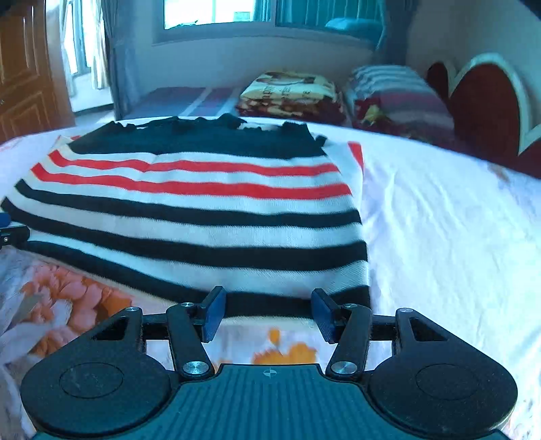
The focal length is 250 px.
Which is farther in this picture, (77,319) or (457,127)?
(457,127)

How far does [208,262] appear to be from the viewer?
17.8 centimetres

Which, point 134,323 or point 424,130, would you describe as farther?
point 424,130

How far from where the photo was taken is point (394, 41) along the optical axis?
3.850 feet

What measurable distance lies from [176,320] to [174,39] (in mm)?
1953

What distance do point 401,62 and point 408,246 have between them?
1806 mm

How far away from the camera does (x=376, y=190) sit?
0.834 feet

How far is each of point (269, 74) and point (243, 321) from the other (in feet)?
5.106

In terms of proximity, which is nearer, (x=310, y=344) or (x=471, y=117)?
(x=310, y=344)

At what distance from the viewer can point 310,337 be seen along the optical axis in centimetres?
14.4

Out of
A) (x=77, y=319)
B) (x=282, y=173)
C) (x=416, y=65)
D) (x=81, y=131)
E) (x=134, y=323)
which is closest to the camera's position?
(x=134, y=323)

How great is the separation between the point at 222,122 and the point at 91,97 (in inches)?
150.80

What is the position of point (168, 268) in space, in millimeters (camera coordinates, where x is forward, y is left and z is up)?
(174, 75, -25)

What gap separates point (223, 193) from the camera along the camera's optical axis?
22.6 centimetres

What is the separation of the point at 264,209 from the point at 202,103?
133.4cm

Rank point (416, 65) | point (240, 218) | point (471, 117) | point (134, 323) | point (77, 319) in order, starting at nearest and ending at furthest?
point (134, 323), point (77, 319), point (240, 218), point (471, 117), point (416, 65)

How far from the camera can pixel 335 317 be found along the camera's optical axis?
0.304 ft

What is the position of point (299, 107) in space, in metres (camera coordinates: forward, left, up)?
(1.037, -0.133, 0.580)

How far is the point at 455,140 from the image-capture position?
103.6 cm

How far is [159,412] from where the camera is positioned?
0.130 ft

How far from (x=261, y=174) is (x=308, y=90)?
101.2cm

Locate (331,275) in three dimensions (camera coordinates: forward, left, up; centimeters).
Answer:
(16.9, -4.3, -2.8)

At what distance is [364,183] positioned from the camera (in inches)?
10.20
